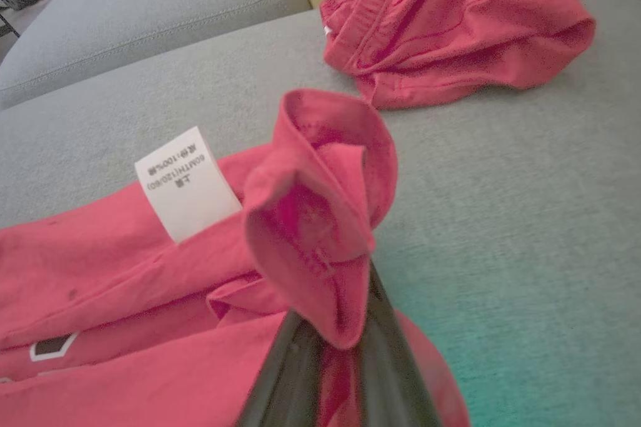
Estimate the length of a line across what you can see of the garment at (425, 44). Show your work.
True size: about 14.3 cm
Edges: (327, 44), (590, 44)
Apparent size = 590 - 327 = 263 px
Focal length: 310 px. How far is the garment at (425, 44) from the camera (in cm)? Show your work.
Depth = focal length * true size / apparent size = 310 * 14.3 / 263 = 16.9 cm
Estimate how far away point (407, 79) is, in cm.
18.4
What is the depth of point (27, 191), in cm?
20.3
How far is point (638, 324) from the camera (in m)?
0.114
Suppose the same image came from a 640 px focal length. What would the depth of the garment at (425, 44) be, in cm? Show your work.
Depth = focal length * true size / apparent size = 640 * 14.3 / 263 = 34.8 cm
